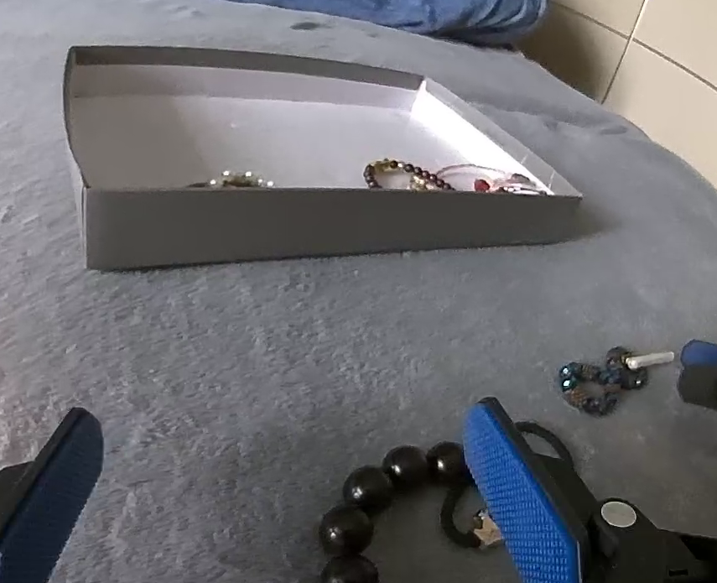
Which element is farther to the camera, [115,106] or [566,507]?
[115,106]

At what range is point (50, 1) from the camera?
0.484m

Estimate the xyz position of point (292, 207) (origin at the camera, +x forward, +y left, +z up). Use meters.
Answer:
(0.200, 0.026, 0.033)

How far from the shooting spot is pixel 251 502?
0.131m

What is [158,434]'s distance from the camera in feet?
0.449

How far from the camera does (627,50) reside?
137.5 cm

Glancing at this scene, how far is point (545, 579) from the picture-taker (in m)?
0.072

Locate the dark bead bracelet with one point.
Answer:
(418, 568)

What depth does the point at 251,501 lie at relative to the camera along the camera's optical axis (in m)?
0.132

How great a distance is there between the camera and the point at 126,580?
0.333 feet

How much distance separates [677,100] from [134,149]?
60.44 inches

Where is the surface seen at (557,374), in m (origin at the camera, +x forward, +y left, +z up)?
(0.219, -0.090, -0.037)

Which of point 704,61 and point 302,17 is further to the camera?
point 704,61

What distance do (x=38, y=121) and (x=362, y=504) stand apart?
0.903 ft

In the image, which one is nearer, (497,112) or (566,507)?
(566,507)

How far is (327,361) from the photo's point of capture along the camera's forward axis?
0.182m

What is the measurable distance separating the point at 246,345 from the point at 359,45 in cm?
58.5

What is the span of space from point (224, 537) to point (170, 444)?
0.032 m
